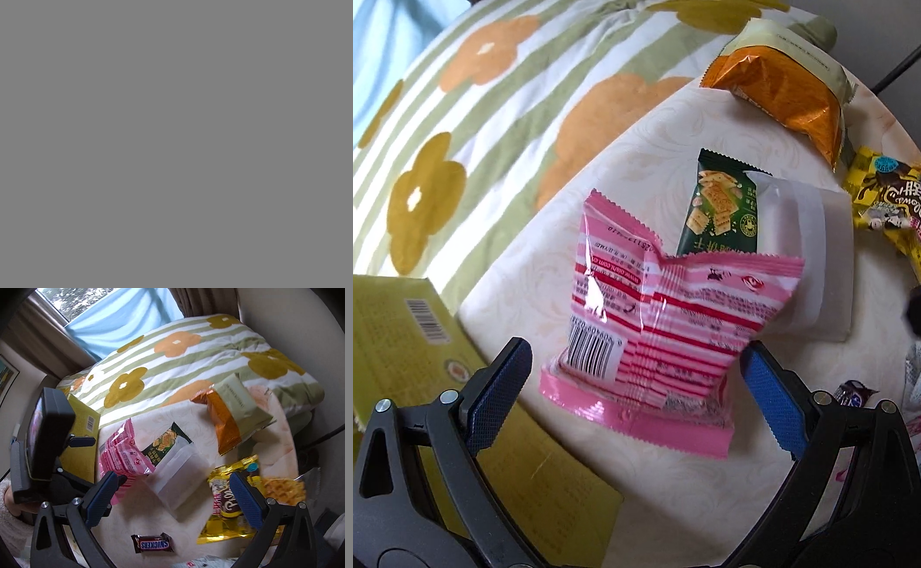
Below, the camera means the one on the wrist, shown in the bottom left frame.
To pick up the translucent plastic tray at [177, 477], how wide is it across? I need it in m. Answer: 0.068 m or so.
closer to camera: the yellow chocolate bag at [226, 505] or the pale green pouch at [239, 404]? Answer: The closer one is the yellow chocolate bag.
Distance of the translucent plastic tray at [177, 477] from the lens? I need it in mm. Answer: Roughly 179 mm from the viewpoint.
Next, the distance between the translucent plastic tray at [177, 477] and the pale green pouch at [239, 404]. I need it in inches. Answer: I'd say 5.3 in.
